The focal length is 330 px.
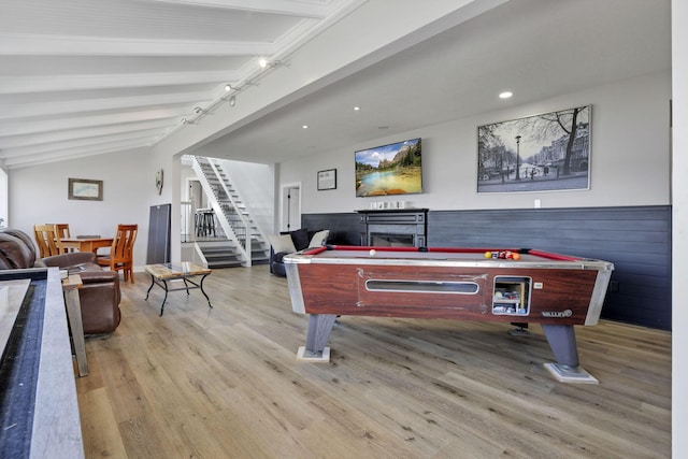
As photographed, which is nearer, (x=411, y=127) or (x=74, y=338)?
(x=74, y=338)

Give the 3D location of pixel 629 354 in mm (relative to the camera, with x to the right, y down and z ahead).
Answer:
(2378, 1039, 2760)

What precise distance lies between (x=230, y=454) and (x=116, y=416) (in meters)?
0.79

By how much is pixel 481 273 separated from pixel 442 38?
1.93 m

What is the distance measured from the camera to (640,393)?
6.95 feet

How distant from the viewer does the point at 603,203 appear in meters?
3.77

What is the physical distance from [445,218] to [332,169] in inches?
114

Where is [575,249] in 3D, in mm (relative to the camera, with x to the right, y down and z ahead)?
(2793, 246, 3994)

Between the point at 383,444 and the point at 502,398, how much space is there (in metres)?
0.90

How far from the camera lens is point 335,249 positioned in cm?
347

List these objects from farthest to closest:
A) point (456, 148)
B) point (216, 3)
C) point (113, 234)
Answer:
1. point (113, 234)
2. point (456, 148)
3. point (216, 3)

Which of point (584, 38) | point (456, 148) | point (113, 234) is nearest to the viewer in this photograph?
point (584, 38)

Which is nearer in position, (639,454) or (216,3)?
(639,454)

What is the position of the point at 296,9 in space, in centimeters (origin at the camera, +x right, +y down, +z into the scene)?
(-36, -166, 249)

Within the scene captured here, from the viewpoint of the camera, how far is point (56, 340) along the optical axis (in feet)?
2.88

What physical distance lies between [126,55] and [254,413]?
297 cm

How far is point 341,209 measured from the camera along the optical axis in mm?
7000

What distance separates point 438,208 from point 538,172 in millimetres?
1510

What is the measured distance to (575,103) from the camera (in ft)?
12.8

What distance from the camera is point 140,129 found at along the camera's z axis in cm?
564

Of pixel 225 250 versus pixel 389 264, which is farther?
pixel 225 250

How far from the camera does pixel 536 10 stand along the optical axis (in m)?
2.37

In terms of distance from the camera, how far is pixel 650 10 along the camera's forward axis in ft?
7.80
